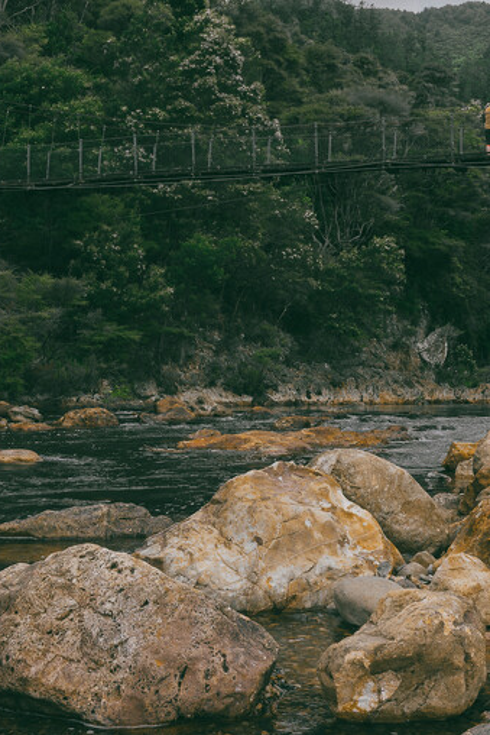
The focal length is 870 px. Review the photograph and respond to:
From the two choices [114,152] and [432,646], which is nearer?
[432,646]

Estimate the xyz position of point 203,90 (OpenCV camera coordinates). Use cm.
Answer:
(-149, -985, 3047)

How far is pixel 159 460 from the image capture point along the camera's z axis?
1470cm

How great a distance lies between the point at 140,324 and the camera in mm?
28396

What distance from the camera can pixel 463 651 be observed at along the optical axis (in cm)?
465

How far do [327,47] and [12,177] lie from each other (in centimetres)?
2480

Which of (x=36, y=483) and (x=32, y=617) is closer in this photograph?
(x=32, y=617)

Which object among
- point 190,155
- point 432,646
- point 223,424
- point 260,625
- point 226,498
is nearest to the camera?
point 432,646

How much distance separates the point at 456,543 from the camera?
7.23 metres

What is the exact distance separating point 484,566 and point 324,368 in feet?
88.2

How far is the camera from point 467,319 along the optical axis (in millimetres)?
38988

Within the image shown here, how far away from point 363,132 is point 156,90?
851 centimetres

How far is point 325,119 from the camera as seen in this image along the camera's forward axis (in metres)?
36.1

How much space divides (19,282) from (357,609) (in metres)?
21.7

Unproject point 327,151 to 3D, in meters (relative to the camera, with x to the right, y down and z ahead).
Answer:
(2.55, -6.70, 26.58)

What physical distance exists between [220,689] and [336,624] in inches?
69.6

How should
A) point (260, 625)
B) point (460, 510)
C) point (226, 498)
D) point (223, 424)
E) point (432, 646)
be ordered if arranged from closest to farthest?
point (432, 646)
point (260, 625)
point (226, 498)
point (460, 510)
point (223, 424)

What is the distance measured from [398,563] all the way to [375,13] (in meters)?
74.1

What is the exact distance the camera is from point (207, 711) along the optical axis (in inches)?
179

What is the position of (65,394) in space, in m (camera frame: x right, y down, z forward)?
(-5.07, 0.72, 25.08)

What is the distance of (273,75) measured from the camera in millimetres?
41874

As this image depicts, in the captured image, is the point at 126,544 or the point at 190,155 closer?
the point at 126,544

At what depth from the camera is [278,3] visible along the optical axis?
6633 centimetres
